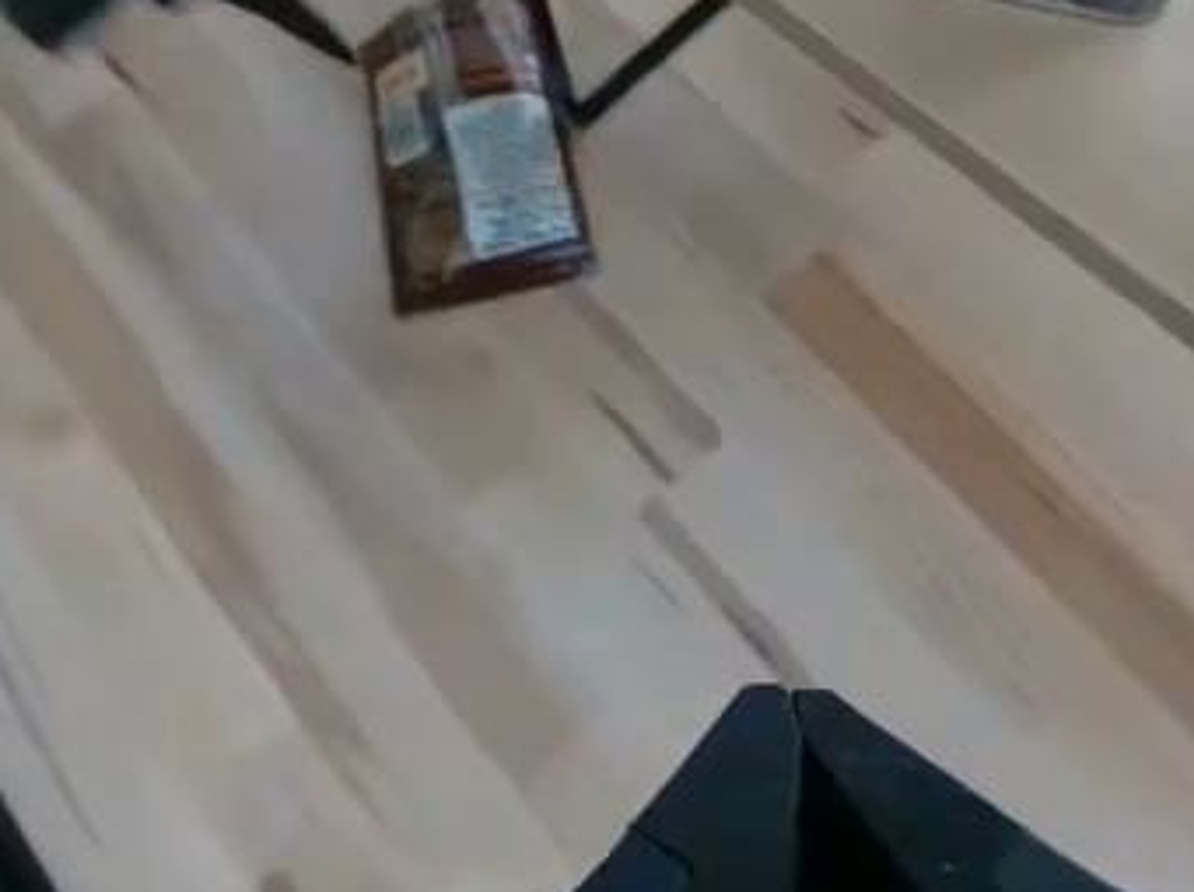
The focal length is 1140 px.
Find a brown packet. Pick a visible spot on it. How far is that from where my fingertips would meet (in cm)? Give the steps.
Where the fingertips would meet: at (794, 735), depth ~ 10.9 cm
Brown packet: at (467, 120), depth ~ 44.2 cm
Forward = object depth - fingertip depth = 44.2 - 10.9 = 33.3 cm
Right of the fingertips ~ -9.5 cm
Down from the fingertips ~ -18.4 cm
Distance = sqrt(forward**2 + right**2 + down**2) = sqrt(33.3**2 + (-9.5)**2 + (-18.4)**2) = 39.2 cm
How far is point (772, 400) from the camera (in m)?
0.407
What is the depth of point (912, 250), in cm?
41.8
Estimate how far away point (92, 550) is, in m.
0.415
